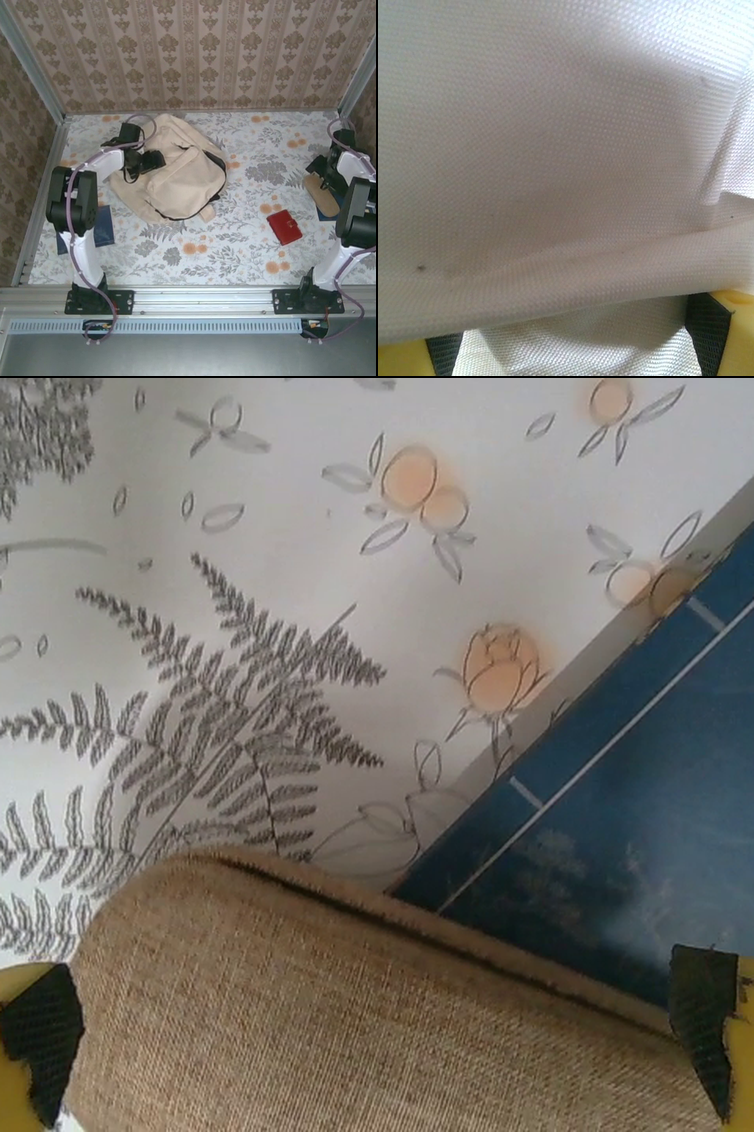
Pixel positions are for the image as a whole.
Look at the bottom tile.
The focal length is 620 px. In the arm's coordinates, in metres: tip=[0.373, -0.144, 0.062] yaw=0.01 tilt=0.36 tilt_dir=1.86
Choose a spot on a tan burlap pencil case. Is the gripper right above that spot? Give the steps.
Tan burlap pencil case: at (366, 1006)
Where the gripper would land: (383, 962)
Gap right in the picture: about -0.002 m
Gap up in the picture: about -0.006 m
Picture right, in the arm's axes = (cos(yaw), sin(yaw)) = (cos(0.01), sin(0.01)) = (1.000, 0.010)
Picture up, in the arm's axes = (-sin(yaw), cos(yaw)) = (-0.010, 1.000)
Move = gap right * picture right + gap up * picture up = -0.002 * (1.000, 0.010) + (-0.006) * (-0.010, 1.000) = (-0.002, -0.006) m
New position = tip + move = (0.373, -0.144) + (-0.002, -0.006) = (0.371, -0.150) m
Length of the move = sqrt((-0.002)^2 + (-0.006)^2) = 0.006 m
Lined up (within 0.02 m)? 0.006 < 0.02, so yes
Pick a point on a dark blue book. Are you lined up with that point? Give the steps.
Dark blue book: at (712, 803)
Where the gripper would land: (383, 962)
Gap right in the picture: about 0.064 m
Gap up in the picture: about 0.022 m
Picture right, in the arm's axes = (cos(yaw), sin(yaw)) = (cos(0.01), sin(0.01)) = (1.000, 0.010)
Picture up, in the arm's axes = (-sin(yaw), cos(yaw)) = (-0.010, 1.000)
Move = gap right * picture right + gap up * picture up = 0.064 * (1.000, 0.010) + 0.022 * (-0.010, 1.000) = (0.064, 0.023) m
New position = tip + move = (0.373, -0.144) + (0.064, 0.023) = (0.437, -0.121) m
Length of the move = sqrt(0.064^2 + 0.023^2) = 0.068 m
Lined up (within 0.02 m)? 0.068 >= 0.02, so no
